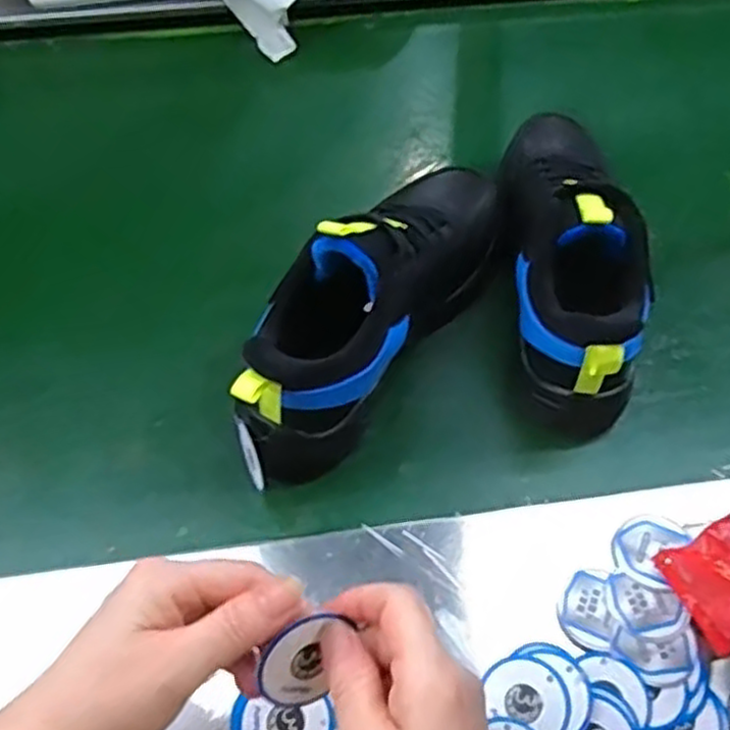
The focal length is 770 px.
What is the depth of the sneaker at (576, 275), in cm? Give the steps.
Opposite edges: (555, 113), (597, 436)
Real size across the line of sight ~ 24.6 cm
Apparent size = sqrt((597 - 555)**2 + (436 - 113)**2) = 326 px
Depth = focal length * real size / apparent size = 770 * 24.6 / 326 = 58.1 cm
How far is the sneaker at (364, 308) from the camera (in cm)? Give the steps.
Opposite edges: (489, 176), (249, 476)
Real size across the line of sight ~ 27.5 cm
Apparent size = sqrt((489 - 249)**2 + (476 - 176)**2) = 384 px
Depth = focal length * real size / apparent size = 770 * 27.5 / 384 = 55.1 cm
